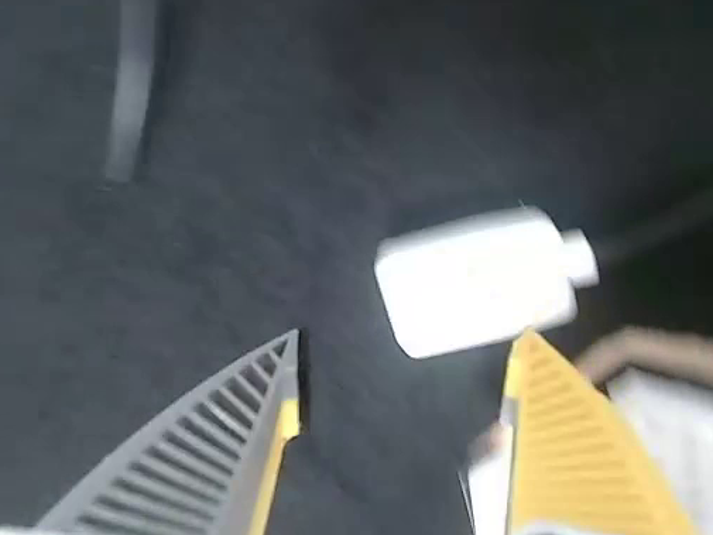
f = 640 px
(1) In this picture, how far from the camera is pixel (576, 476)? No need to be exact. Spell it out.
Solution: Nine centimetres
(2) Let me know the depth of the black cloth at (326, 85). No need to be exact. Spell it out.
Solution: Eighteen centimetres
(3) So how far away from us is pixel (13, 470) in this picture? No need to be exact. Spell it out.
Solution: Twenty-four centimetres
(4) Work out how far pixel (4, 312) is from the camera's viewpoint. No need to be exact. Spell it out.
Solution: Twenty-one centimetres
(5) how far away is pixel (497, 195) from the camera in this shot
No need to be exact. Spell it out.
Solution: Eighteen centimetres
